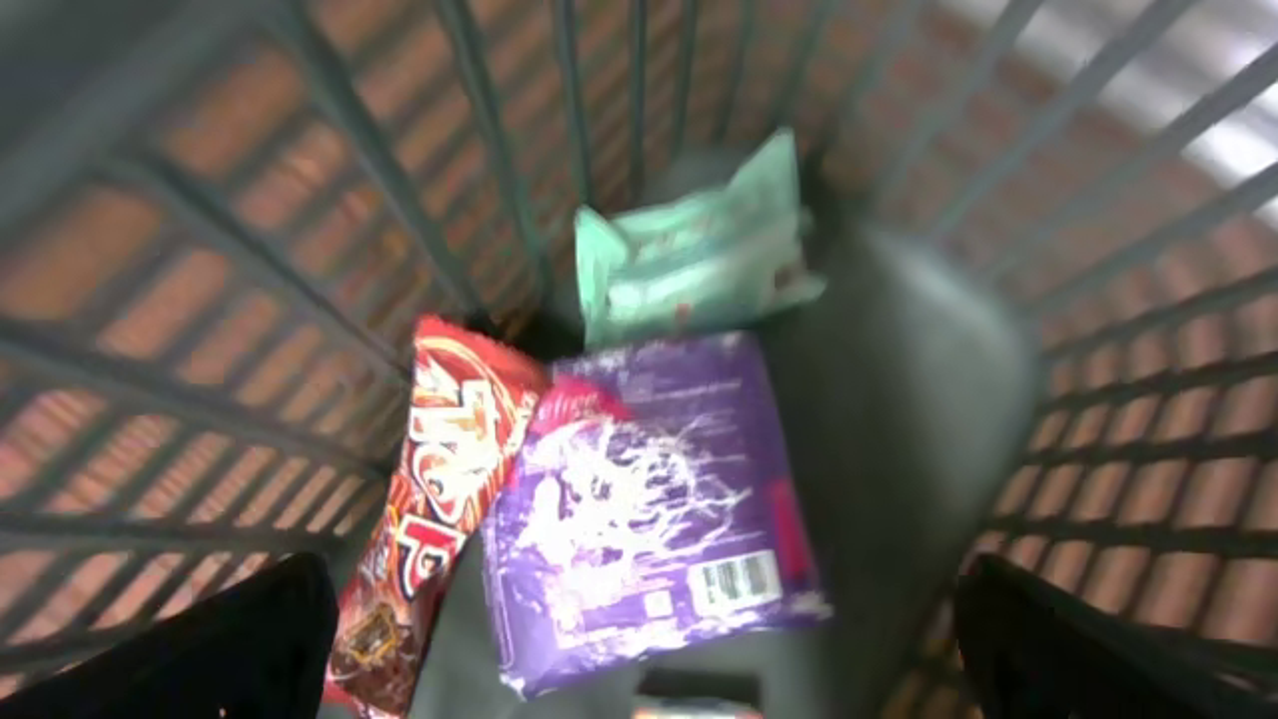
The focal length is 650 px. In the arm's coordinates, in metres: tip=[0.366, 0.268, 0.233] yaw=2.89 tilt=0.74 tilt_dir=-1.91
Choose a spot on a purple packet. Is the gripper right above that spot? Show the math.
Purple packet: pixel (649, 508)
Going straight down, the gripper lands at: (605, 565)
Offset right in the picture ≈ 0.016 m
Offset up in the picture ≈ 0.022 m
Picture right, in the arm's axes = (cos(yaw), sin(yaw)) = (cos(2.89), sin(2.89)) = (-0.969, 0.249)
Picture up, in the arm's axes = (-sin(yaw), cos(yaw)) = (-0.249, -0.969)
Move = offset right × picture right + offset up × picture up = 0.016 × (-0.969, 0.249) + 0.022 × (-0.249, -0.969) = (-0.021, -0.017) m
New position = tip + move = (0.366, 0.268) + (-0.021, -0.017) = (0.345, 0.251) m
Distance to move = √((-0.021)² + (-0.017)²) = 0.027 m
Lined up (within 0.02 m)? 0.027 ≥ 0.02, so no
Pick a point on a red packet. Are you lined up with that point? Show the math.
Red packet: pixel (432, 508)
Going straight down, the gripper lands at: (605, 565)
Offset right in the picture ≈ -0.069 m
Offset up in the picture ≈ 0.020 m
Picture right, in the arm's axes = (cos(yaw), sin(yaw)) = (cos(2.89), sin(2.89)) = (-0.969, 0.249)
Picture up, in the arm's axes = (-sin(yaw), cos(yaw)) = (-0.249, -0.969)
Move = offset right × picture right + offset up × picture up = -0.069 × (-0.969, 0.249) + 0.020 × (-0.249, -0.969) = (0.062, -0.037) m
New position = tip + move = (0.366, 0.268) + (0.062, -0.037) = (0.428, 0.231) m
Distance to move = √(0.062² + (-0.037)²) = 0.072 m
Lined up (within 0.02 m)? 0.072 ≥ 0.02, so no
